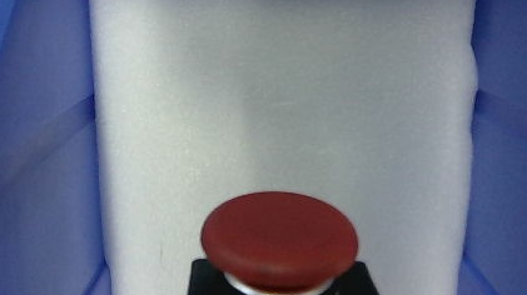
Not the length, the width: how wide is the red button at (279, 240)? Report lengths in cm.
That'd be about 3.8 centimeters.

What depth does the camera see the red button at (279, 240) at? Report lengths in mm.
Roughly 138 millimeters from the viewpoint.

